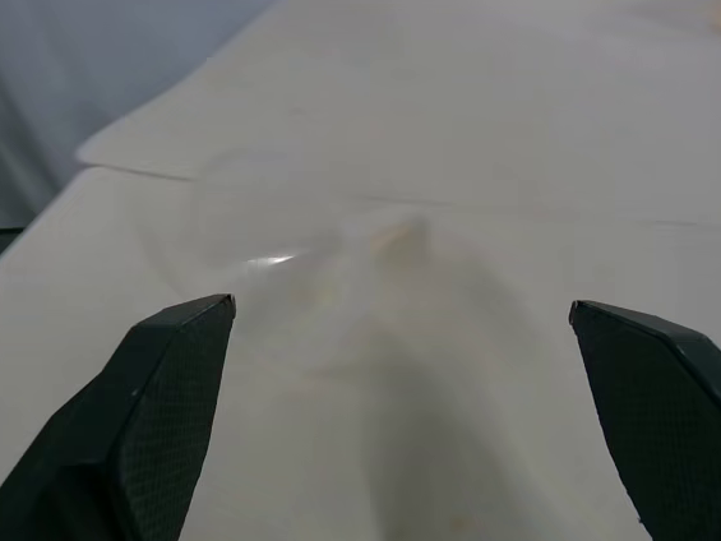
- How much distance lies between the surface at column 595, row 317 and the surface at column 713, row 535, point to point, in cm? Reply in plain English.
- The distance from the surface at column 595, row 317 to the surface at column 713, row 535 is 4.1 cm.
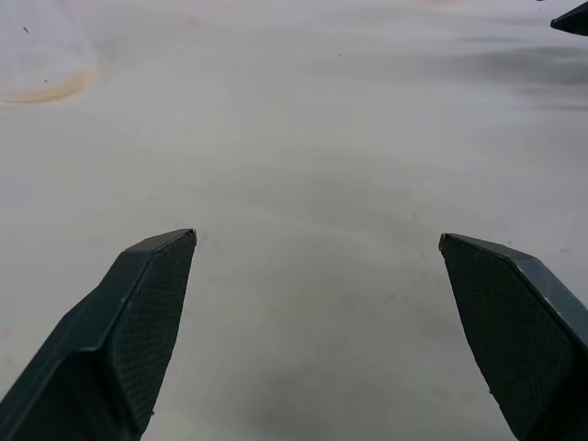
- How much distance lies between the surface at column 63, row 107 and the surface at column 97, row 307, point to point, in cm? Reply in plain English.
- The distance from the surface at column 63, row 107 to the surface at column 97, row 307 is 24.1 cm.
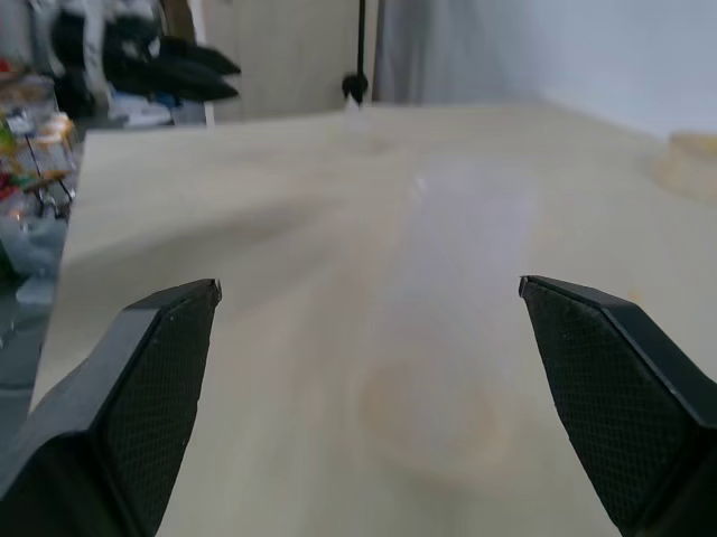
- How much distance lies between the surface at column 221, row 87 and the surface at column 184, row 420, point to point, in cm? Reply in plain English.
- The distance from the surface at column 221, row 87 to the surface at column 184, row 420 is 32.2 cm.
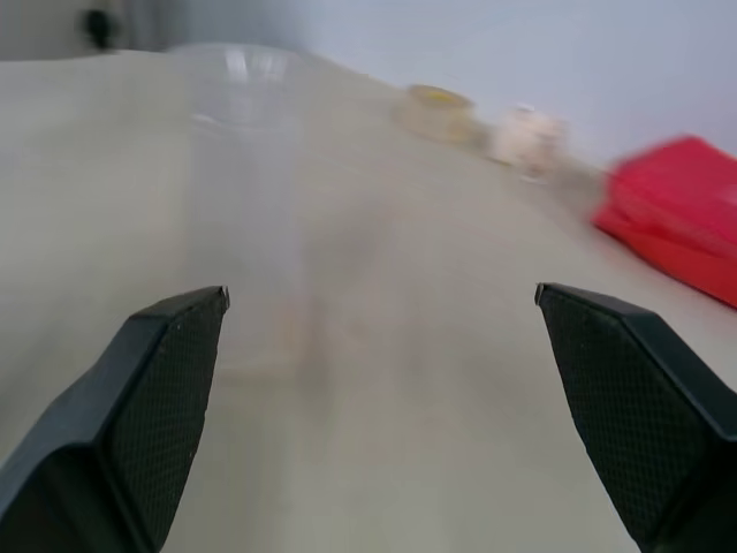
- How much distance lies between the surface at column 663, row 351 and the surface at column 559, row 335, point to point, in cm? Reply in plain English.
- The distance from the surface at column 663, row 351 to the surface at column 559, row 335 is 2.8 cm.
